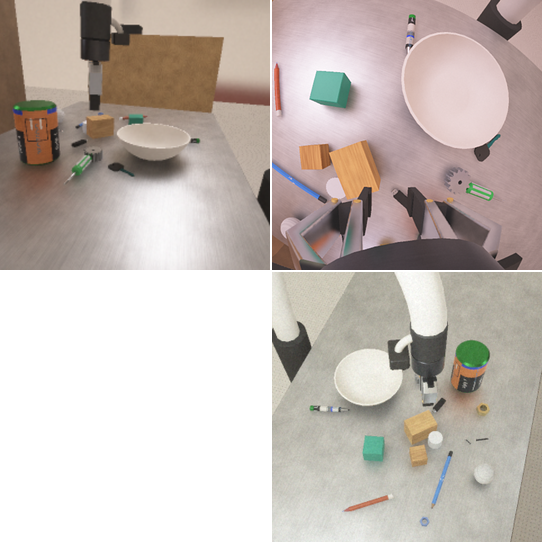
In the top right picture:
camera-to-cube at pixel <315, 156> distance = 17.5 cm
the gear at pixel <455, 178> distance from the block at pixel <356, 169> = 13.4 cm
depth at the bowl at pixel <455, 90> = 22.6 cm
